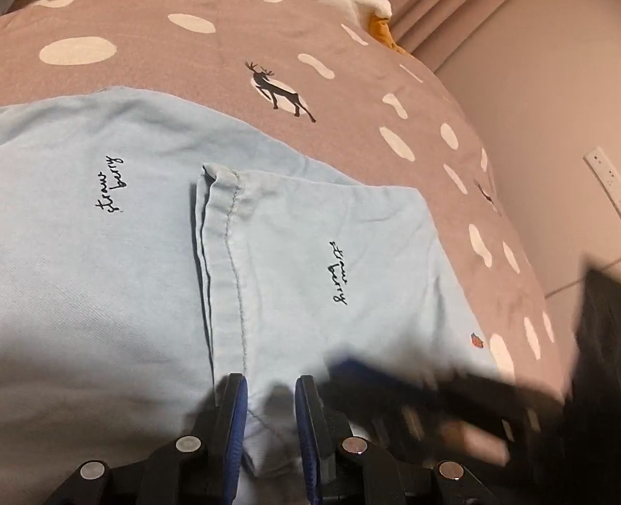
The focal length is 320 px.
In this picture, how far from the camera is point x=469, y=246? The depth is 34.7 centimeters.
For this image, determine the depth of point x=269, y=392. Estimated at 10.8 centimeters.
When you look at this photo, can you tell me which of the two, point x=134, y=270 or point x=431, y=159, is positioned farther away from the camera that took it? Point x=431, y=159, by depth.
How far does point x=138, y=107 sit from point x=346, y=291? About 13.7 centimeters.
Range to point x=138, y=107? About 12.6 centimeters from the camera.
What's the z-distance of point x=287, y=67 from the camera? Around 32.5 centimeters.
